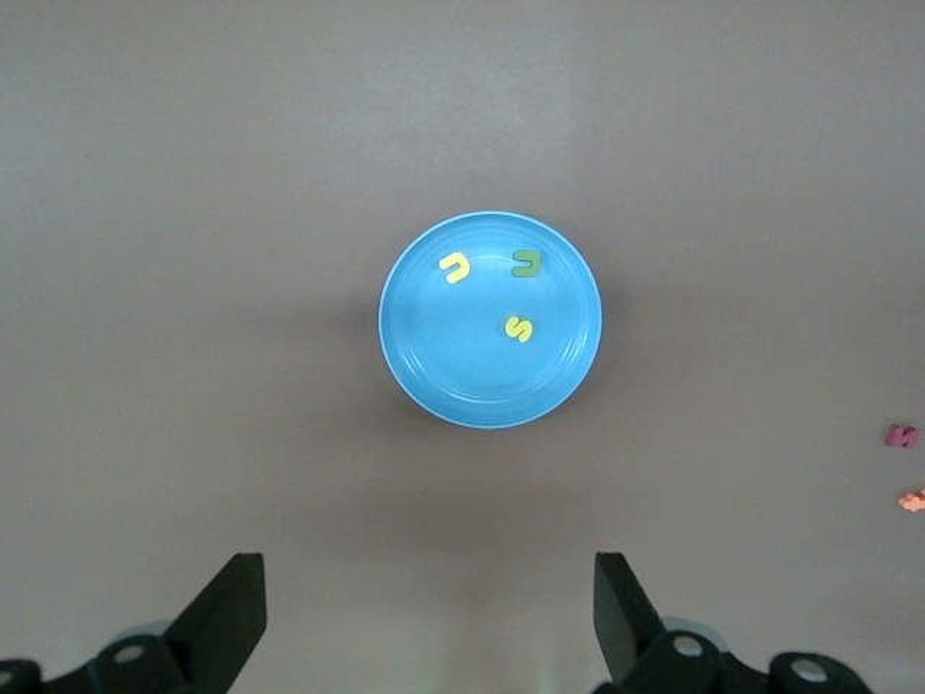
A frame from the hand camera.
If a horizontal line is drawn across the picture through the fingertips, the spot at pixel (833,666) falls below it.
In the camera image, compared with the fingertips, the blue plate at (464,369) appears higher.
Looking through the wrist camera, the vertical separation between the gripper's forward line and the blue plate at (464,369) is 15 mm up.
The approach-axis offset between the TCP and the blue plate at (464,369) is 365 mm.
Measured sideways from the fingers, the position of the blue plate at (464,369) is 7 mm right.
